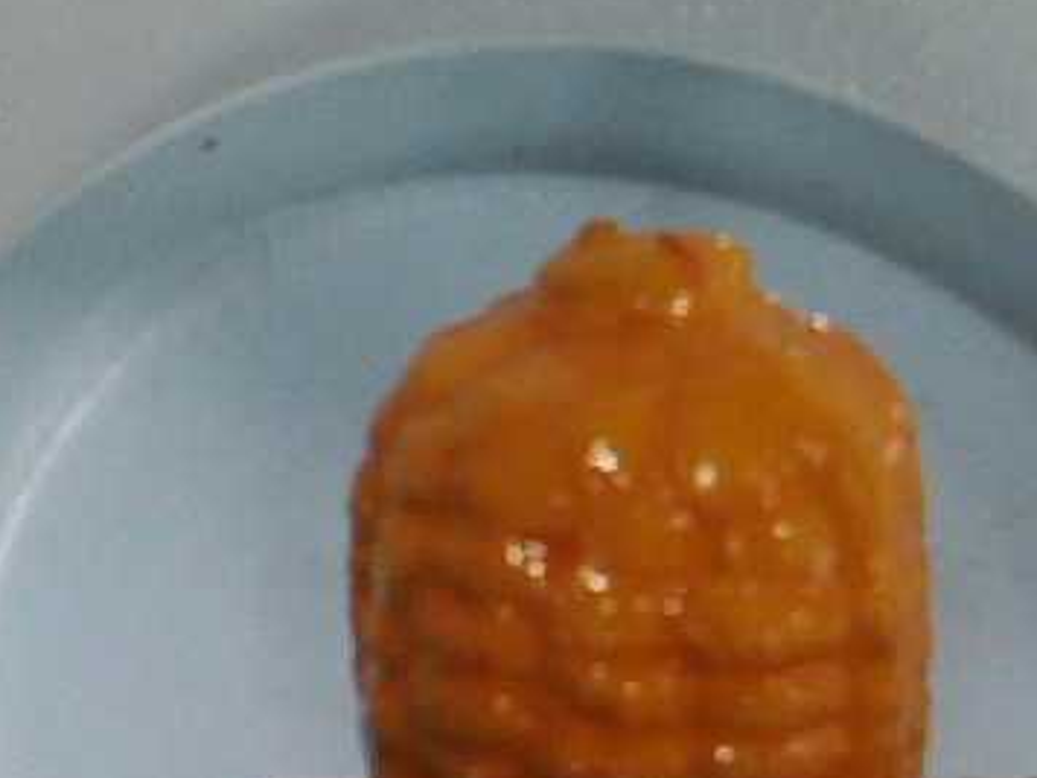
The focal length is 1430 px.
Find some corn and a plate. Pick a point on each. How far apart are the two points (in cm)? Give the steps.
Corn: pixel (636, 563), depth ≈ 8.7 cm
Plate: pixel (68, 630), depth ≈ 18.7 cm
Gap in the image plane ≈ 7.4 cm
Depth gap = 18.7 − 8.7 = 10.0 cm
Distance = √(gap in the image plane² + depth gap²) = √(7.4² + 10.0²) = 12.4 cm
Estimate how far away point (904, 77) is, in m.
0.165
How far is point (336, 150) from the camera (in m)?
0.170
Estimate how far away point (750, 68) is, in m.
0.167
